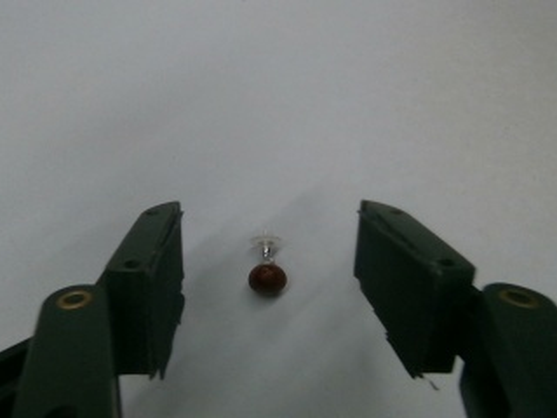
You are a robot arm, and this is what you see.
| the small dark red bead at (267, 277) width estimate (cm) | 1.1 |
